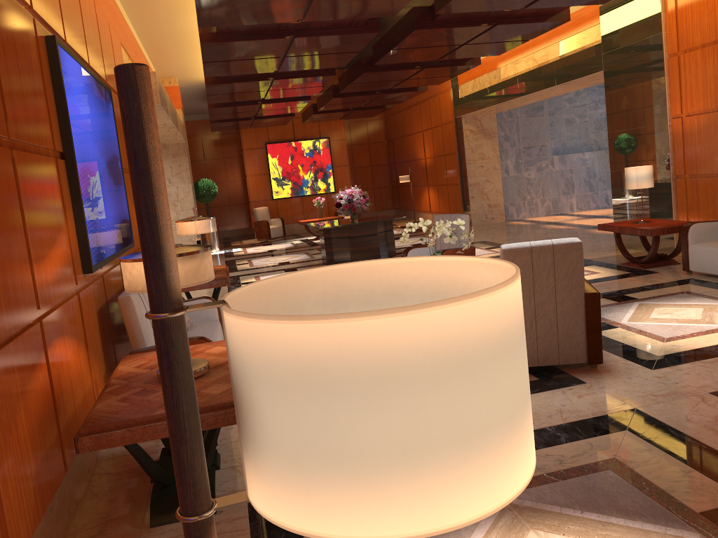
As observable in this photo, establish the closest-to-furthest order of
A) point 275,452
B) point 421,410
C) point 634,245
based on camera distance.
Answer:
point 421,410 < point 275,452 < point 634,245

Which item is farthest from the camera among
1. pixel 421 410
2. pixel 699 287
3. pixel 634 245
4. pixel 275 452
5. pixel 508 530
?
pixel 634 245

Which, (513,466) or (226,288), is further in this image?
(226,288)

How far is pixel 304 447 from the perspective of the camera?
51 centimetres

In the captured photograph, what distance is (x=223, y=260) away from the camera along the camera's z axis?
1407cm

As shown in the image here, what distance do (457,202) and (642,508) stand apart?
45.3ft

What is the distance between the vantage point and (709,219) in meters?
7.93

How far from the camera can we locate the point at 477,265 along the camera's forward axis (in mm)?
714

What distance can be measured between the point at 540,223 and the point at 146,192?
47.7 feet

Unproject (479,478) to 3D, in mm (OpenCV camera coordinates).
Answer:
(101, 197, 520)

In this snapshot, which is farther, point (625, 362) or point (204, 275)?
point (625, 362)

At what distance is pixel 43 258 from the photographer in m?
3.07

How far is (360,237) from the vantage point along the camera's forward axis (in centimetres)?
1099

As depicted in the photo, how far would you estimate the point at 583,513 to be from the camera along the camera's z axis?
2.68 m

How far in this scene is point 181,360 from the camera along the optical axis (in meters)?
0.57

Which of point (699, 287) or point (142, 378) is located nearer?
point (142, 378)

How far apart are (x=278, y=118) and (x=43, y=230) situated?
13.5 meters

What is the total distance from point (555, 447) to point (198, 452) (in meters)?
3.11

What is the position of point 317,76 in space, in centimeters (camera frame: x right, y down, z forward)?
(-69, -283, 1044)

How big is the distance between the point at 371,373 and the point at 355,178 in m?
21.5

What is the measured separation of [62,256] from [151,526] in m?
1.52

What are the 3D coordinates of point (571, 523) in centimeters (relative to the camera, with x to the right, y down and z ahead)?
(89, 118, 261)

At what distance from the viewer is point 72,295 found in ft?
11.9
